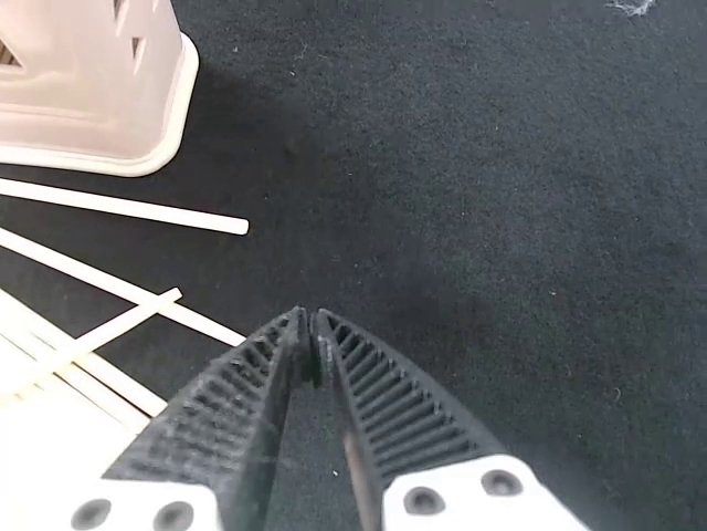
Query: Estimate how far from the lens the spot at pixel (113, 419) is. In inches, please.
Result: 6.7 inches.
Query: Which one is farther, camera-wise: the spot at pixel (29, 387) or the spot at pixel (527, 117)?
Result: The spot at pixel (527, 117).
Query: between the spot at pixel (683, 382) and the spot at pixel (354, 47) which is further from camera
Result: The spot at pixel (354, 47).
